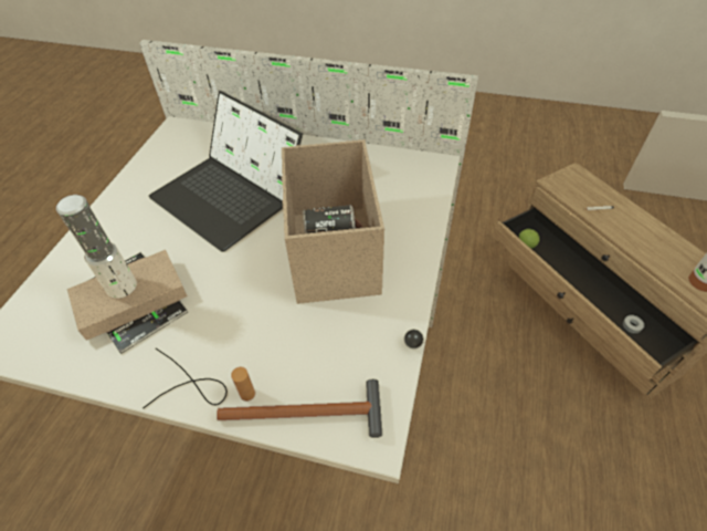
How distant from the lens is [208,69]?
146.4cm

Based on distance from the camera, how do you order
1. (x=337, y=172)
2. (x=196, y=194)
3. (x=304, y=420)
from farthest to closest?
1. (x=196, y=194)
2. (x=337, y=172)
3. (x=304, y=420)

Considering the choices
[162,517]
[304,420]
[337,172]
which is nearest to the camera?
[304,420]

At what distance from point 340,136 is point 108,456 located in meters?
1.465

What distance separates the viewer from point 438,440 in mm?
1858

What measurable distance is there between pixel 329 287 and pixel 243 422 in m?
0.335

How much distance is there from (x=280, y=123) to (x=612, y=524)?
5.552ft

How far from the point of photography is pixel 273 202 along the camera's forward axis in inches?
52.66

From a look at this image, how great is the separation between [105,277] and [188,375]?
27.1 centimetres

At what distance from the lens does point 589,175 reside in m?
2.018

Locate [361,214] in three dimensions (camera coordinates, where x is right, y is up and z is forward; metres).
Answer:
(0.022, 0.138, 1.315)

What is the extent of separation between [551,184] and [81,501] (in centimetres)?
214.5

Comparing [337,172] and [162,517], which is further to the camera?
[162,517]

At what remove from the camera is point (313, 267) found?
1.038 meters

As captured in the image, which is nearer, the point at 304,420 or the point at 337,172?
the point at 304,420

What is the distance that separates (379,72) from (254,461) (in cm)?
141.9

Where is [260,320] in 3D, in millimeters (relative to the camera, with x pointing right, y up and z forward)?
(-211, -124, 1105)

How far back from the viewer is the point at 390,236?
1.264 meters

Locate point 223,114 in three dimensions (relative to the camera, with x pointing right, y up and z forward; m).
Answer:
(-0.369, 0.429, 1.391)

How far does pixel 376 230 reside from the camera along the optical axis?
97.6cm

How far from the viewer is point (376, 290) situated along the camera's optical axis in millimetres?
1127

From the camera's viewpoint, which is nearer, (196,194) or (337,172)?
(337,172)

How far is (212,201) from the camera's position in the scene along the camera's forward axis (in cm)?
134.4
